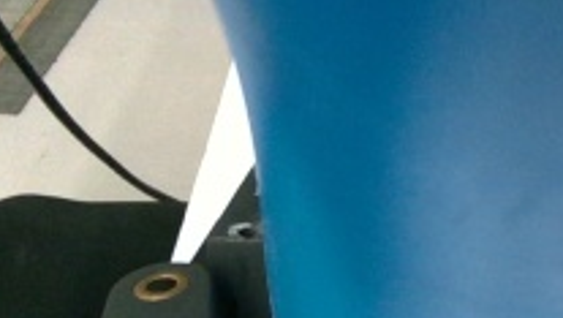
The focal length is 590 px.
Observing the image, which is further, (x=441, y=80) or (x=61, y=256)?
(x=61, y=256)

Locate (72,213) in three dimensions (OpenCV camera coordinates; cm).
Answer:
(-13.0, 3.5, 41.1)

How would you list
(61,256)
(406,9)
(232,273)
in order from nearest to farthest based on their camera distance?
(406,9)
(232,273)
(61,256)

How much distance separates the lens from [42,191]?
119.3cm

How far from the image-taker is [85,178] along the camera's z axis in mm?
1199

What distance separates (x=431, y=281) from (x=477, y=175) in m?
0.014

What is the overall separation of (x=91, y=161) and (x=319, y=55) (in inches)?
48.44

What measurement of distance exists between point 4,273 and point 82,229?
47 mm

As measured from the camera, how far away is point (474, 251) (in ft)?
0.170

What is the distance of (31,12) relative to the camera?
5.089 ft

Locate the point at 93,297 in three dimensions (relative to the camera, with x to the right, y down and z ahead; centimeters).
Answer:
(-10.5, 8.0, 36.9)

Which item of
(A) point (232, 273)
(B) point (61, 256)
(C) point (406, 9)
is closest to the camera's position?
(C) point (406, 9)

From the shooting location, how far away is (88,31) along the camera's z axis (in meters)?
1.502

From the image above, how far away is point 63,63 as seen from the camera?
1.429 meters

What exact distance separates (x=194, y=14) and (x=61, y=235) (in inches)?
46.28

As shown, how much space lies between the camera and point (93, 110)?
1.315 meters

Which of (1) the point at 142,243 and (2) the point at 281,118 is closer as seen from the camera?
(2) the point at 281,118

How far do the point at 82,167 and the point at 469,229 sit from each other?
48.45 inches

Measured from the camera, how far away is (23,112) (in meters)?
1.339

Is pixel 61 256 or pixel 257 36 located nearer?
pixel 257 36

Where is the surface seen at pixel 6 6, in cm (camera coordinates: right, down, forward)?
(-64.6, -37.0, 157.3)

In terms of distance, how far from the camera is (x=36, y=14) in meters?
1.555
